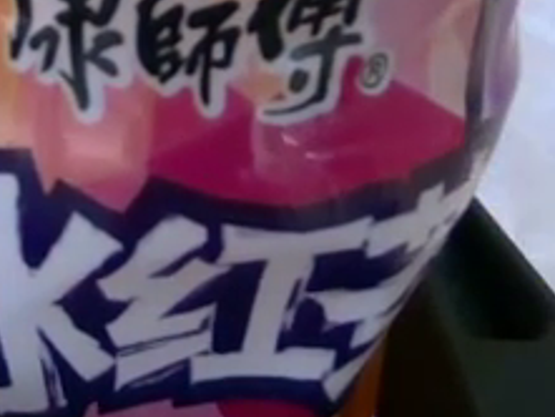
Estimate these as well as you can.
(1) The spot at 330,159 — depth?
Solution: 2.5 inches
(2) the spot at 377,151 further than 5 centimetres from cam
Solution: Yes
